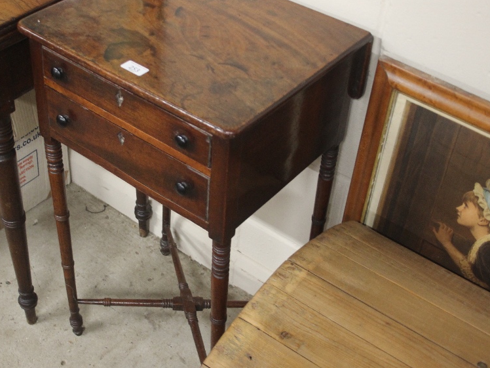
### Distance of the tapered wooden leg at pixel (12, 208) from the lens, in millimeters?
2129 mm

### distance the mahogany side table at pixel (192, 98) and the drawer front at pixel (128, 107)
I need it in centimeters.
13.4 cm

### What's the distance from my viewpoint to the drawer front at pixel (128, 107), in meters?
1.767 m

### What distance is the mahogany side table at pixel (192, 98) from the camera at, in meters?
1.690 m

